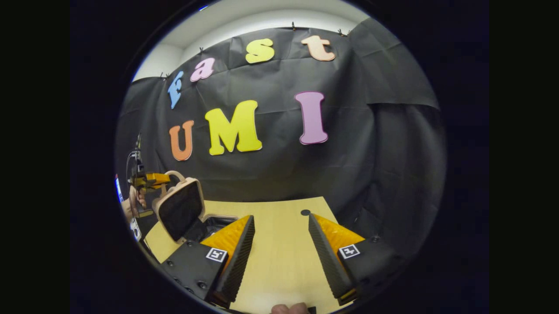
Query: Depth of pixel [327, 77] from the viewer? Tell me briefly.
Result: It's 25.4 inches away.
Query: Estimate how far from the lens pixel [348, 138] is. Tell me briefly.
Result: Roughly 30.2 inches.
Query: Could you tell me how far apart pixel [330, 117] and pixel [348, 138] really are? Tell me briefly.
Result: I'd say 7.0 inches.
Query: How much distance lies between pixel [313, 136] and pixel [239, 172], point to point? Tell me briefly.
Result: roughly 19.8 inches
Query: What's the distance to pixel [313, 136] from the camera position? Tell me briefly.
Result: I'd say 30.2 inches.
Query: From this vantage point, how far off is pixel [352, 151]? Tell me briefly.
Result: About 31.0 inches from the camera.
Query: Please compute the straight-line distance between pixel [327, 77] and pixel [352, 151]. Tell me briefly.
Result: Straight line: 21.1 inches.
